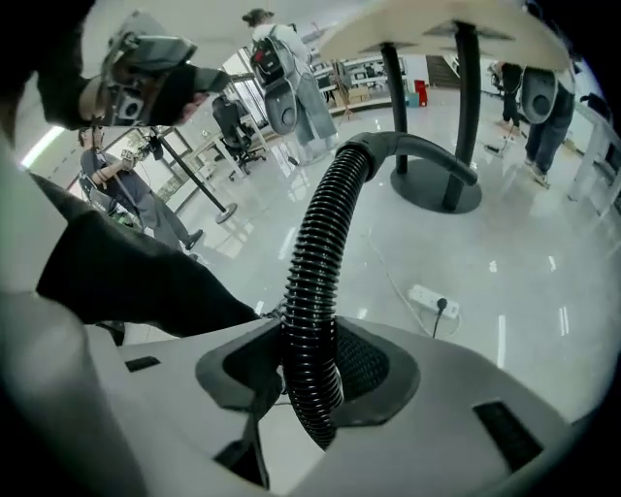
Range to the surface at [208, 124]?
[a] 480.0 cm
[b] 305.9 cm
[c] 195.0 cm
[b]
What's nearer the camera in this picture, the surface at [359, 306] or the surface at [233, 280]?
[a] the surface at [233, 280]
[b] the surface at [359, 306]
[b]
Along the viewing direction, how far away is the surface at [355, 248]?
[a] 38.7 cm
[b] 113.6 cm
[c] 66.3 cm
[c]
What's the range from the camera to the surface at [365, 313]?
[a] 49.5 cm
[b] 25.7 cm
[a]
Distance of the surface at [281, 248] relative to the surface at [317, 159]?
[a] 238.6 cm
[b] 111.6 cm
[b]
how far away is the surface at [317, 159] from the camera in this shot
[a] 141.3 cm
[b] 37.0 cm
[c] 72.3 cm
[a]
